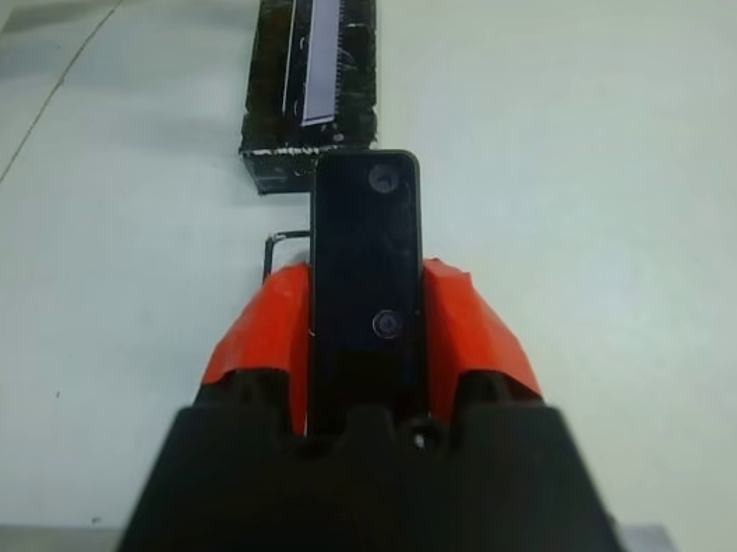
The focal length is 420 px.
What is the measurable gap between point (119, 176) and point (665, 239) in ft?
0.76

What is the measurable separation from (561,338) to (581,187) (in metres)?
0.07

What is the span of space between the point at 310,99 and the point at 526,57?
10.5cm

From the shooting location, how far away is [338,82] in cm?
17.5

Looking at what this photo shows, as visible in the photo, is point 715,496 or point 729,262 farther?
point 729,262

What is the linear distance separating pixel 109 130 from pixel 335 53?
116 millimetres

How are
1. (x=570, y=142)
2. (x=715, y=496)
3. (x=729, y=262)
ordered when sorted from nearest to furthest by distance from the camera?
(x=715, y=496), (x=729, y=262), (x=570, y=142)

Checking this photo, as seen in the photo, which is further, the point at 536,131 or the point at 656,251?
the point at 536,131

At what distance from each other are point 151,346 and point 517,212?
152 mm

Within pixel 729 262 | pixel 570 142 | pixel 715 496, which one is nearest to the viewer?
pixel 715 496

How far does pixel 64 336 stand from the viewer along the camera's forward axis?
16.2cm

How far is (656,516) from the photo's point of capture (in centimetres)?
12.1

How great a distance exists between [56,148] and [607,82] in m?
0.26

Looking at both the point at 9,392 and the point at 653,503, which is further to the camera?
the point at 9,392

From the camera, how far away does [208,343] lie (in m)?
0.16

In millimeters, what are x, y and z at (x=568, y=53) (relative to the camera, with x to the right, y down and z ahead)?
(92, -102, 200)

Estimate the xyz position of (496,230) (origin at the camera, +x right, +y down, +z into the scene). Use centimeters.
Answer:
(5.0, -1.8, 16.6)

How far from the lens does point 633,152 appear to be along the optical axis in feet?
0.57

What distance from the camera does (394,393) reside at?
0.10m

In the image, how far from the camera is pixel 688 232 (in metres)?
0.16

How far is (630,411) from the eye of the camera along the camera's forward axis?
5.29 inches

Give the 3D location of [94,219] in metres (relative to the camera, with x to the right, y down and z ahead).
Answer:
(-0.121, -0.025, 0.185)

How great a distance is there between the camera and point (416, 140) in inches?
7.40
